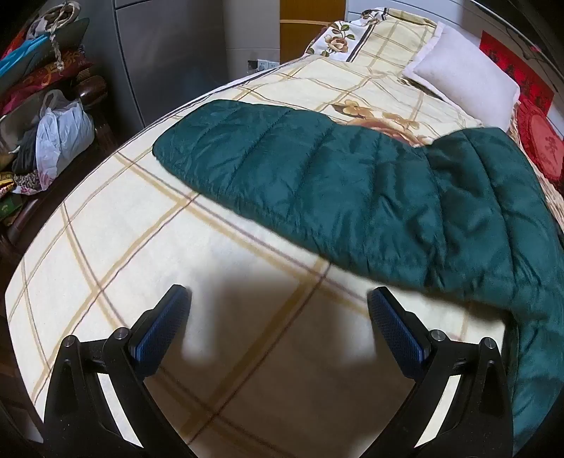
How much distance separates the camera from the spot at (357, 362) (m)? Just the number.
0.092
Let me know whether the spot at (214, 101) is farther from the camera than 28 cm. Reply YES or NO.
NO
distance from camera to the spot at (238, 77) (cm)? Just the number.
117.2
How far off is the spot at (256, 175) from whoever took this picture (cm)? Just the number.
14.1
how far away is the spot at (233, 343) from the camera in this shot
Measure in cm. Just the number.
9.9
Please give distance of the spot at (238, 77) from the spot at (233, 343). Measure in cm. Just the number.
154.2
